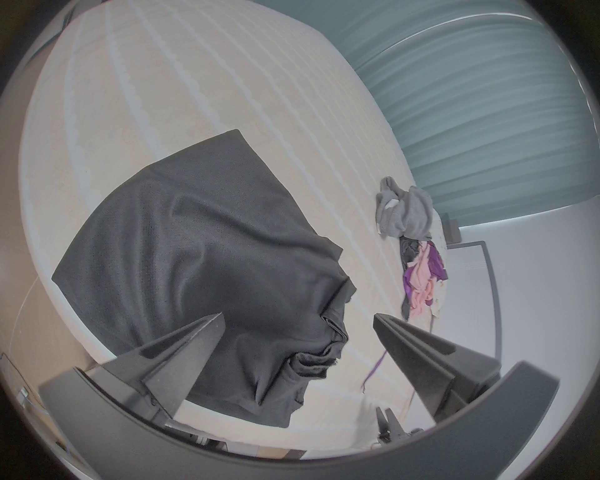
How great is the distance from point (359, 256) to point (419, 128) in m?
1.411

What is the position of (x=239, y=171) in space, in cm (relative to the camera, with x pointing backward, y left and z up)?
(-15.6, 6.3, 7.2)

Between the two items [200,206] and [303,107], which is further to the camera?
[303,107]

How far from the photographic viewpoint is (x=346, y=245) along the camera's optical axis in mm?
273

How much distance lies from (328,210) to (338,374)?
0.914 feet

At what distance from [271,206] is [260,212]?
1.6cm

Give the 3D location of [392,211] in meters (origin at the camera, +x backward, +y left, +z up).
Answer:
(-0.350, -0.219, 0.069)

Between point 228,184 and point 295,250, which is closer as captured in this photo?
point 228,184

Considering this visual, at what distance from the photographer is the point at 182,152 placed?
0.395 ft

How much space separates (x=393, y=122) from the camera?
1.032 m

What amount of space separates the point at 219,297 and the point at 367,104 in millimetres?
962

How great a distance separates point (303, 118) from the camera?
25.5cm

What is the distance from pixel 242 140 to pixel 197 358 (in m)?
0.203

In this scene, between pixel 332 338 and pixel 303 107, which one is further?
pixel 303 107

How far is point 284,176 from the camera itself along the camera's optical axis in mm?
207

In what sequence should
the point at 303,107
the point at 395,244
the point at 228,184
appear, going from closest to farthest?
the point at 228,184 → the point at 303,107 → the point at 395,244

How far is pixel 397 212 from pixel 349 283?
0.728 ft

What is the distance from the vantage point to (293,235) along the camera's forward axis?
18.5cm

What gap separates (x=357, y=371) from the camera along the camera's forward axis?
25.6 cm

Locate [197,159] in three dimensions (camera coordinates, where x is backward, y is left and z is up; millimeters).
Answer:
(-129, 98, 77)

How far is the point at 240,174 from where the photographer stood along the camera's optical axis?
6.15 inches

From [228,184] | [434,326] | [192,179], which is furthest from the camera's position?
[434,326]

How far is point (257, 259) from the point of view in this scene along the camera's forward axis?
6.08 inches
